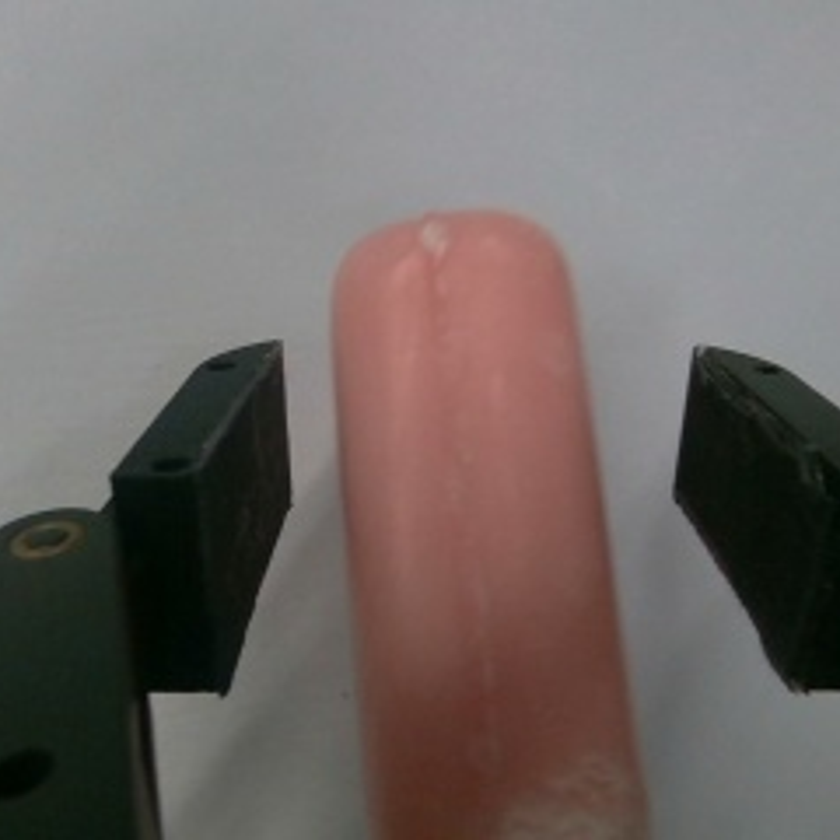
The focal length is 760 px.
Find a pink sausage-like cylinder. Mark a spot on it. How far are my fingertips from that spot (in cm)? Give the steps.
Where the fingertips would meet: pixel (471, 387), depth ≈ 10.8 cm
Pink sausage-like cylinder: pixel (502, 754), depth ≈ 7.5 cm
Forward = object depth - fingertip depth = 7.5 - 10.8 = -3.3 cm
Right of the fingertips ≈ 0.2 cm
Down from the fingertips ≈ 3.8 cm
Straight-line distance = √(forward² + right² + down²) = √((-3.3)² + 0.2² + 3.8²) = 5.0 cm
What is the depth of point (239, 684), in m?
0.126
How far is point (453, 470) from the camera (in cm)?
8.1
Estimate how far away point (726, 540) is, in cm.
9.5
